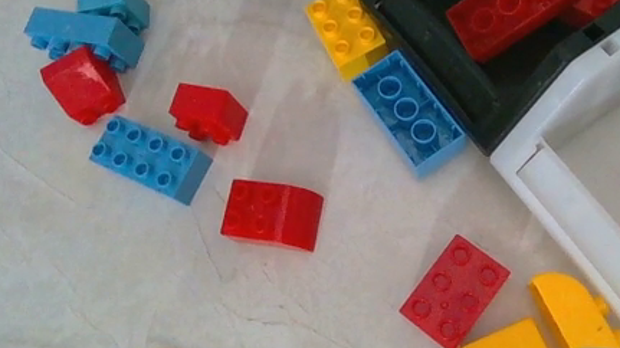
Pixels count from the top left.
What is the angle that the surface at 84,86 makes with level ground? 38 degrees
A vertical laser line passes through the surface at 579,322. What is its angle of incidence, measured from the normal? 6 degrees
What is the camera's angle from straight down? 24 degrees
